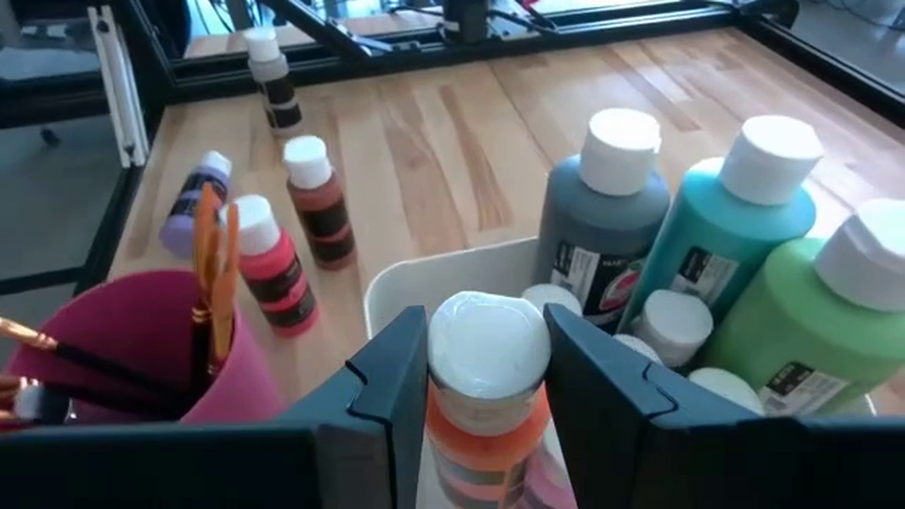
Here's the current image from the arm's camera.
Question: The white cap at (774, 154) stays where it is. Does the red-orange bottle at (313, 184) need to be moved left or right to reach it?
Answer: right

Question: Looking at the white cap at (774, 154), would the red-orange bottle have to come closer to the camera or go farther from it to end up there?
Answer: closer

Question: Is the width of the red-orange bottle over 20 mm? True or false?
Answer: True

